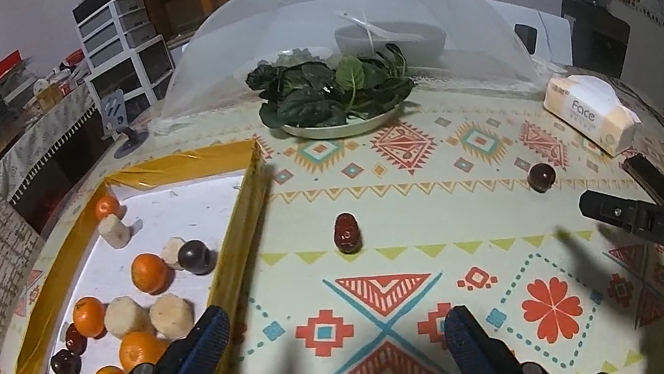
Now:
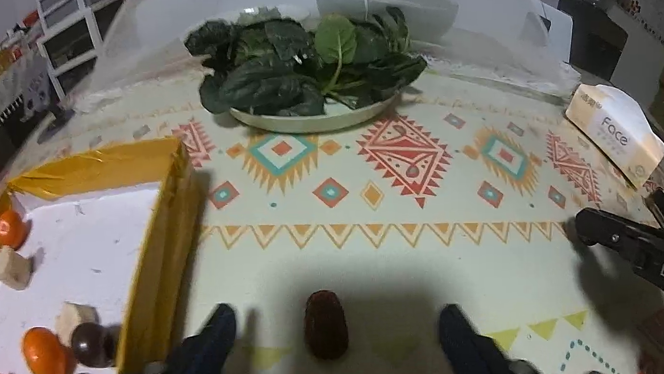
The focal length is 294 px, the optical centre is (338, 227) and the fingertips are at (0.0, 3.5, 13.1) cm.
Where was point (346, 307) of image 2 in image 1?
[361, 229]
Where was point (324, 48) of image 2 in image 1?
[342, 80]
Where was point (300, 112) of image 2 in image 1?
[331, 124]
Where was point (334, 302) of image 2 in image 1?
[352, 221]
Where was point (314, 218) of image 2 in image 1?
[342, 185]
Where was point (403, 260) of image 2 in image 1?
[398, 204]
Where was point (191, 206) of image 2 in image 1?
[262, 184]
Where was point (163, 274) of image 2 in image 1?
[246, 222]
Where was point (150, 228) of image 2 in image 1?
[239, 196]
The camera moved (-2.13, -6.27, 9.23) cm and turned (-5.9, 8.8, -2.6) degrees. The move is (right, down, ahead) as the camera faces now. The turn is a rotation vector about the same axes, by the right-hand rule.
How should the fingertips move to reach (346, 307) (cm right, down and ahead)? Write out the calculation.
Match in image 1: (361, 229)
Lens distortion: small
With the camera's turn undone = (361, 229) rotated by (5.9, -8.8, 2.6) degrees = (316, 199)
Disparity in y = 199 - 307 = -108 px
Pixels from centre = 199 - 227 = -28 px
Depth = (focal length × move down - pixels from centre × move ahead) / disparity = (294 × (-6.27) - (-28) × 9.23) / (-108) = (-1843.38 - (-258.44)) / (-108) = -1584.94 / (-108) = 14.7 cm
Right of the camera = (x - centre x) × depth / focal length = (346 - 338) × 14.7 / 294 = 0.4 cm
Down from the camera = (y - centre y) × depth / focal length = (307 - 227) × 14.7 / 294 = 4.0 cm
Offset = (right, down, depth) - fingertips = (0.4, 4.0, 14.7) - (0.0, 3.5, 13.1) = (0.4, 0.5, 1.6) cm
If I closed now, would that point be between the fingertips? maybe
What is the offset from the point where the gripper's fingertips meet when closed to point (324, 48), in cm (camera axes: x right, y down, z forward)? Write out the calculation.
Match in image 1: (342, 80)
Lens distortion: too large to triangulate
Estimated depth ≈ 19.6 cm
Right of the camera ≈ -1.1 cm
Down from the camera ≈ -13.7 cm
Offset = (right, down, depth) - fingertips = (-1.1, -13.7, 19.6) - (0.0, 3.5, 13.1) = (-1.1, -17.2, 6.5) cm
If I closed now, would that point be between the fingertips? no
